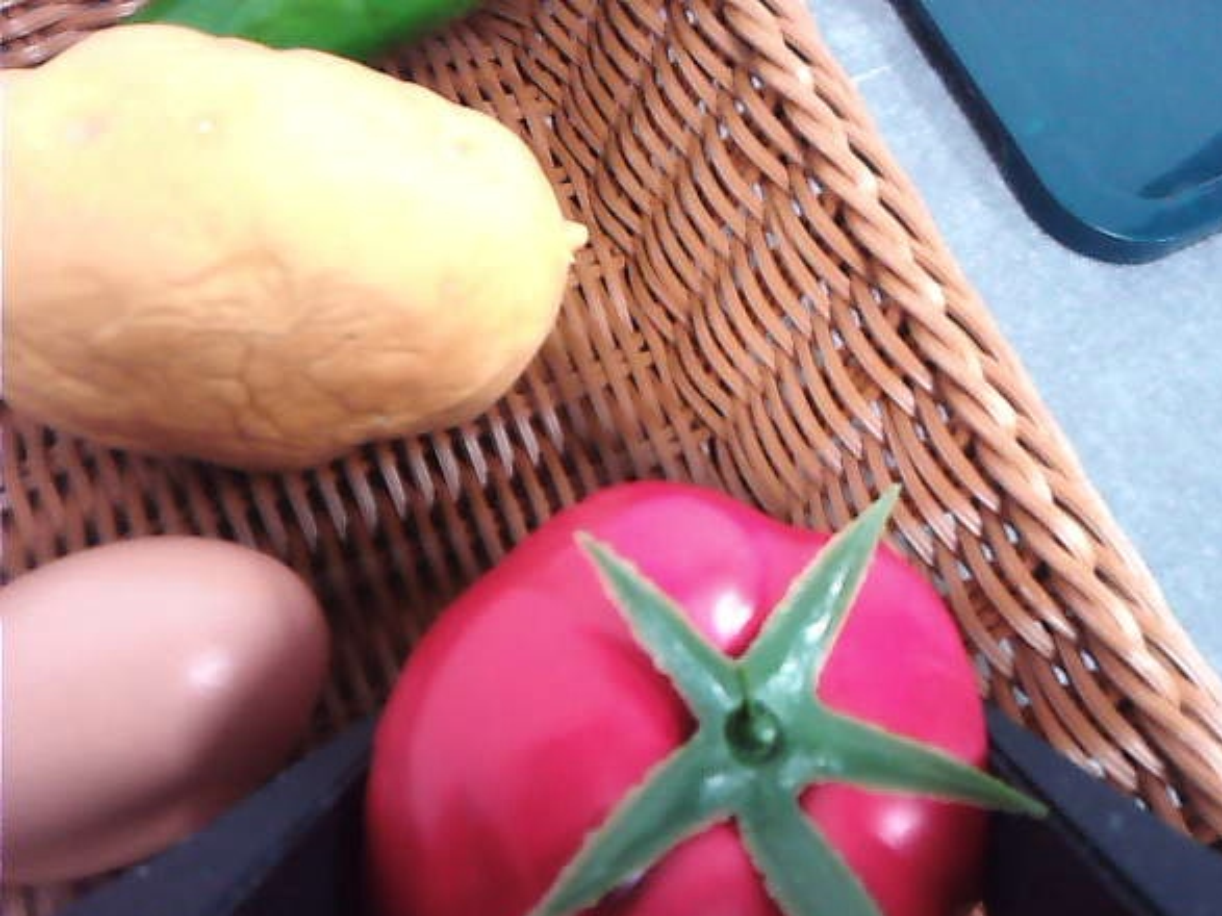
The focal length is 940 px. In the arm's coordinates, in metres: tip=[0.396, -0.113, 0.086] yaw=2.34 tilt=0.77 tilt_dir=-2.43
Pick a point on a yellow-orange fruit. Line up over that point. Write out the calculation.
Yellow-orange fruit: at (252, 238)
Spot straight below the gripper: (689, 727)
Offset right in the picture ≈ -0.060 m
Offset up in the picture ≈ 0.063 m
Picture right, in the arm's axes = (cos(yaw), sin(yaw)) = (cos(2.34), sin(2.34)) = (-0.696, 0.718)
Picture up, in the arm's axes = (-sin(yaw), cos(yaw)) = (-0.718, -0.696)
Move = offset right * picture right + offset up * picture up = -0.060 * (-0.696, 0.718) + 0.063 * (-0.718, -0.696) = (-0.003, -0.087) m
Target = tip + move = (0.396, -0.113) + (-0.003, -0.087) = (0.393, -0.200) m
Length of the move = sqrt((-0.003)^2 + (-0.087)^2) = 0.087 m
Already lined up (within 0.02 m)? 0.087 >= 0.02, so no
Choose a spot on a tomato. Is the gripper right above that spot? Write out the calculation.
Tomato: at (677, 760)
Spot straight below the gripper: (689, 727)
Offset right in the picture ≈ -0.003 m
Offset up in the picture ≈ -0.009 m
Picture right, in the arm's axes = (cos(yaw), sin(yaw)) = (cos(2.34), sin(2.34)) = (-0.696, 0.718)
Picture up, in the arm's axes = (-sin(yaw), cos(yaw)) = (-0.718, -0.696)
Move = offset right * picture right + offset up * picture up = -0.003 * (-0.696, 0.718) + (-0.009) * (-0.718, -0.696) = (0.009, 0.004) m
Target = tip + move = (0.396, -0.113) + (0.009, 0.004) = (0.405, -0.109) m
Length of the move = sqrt(0.009^2 + 0.004^2) = 0.010 m
Lined up (within 0.02 m)? 0.010 < 0.02, so yes
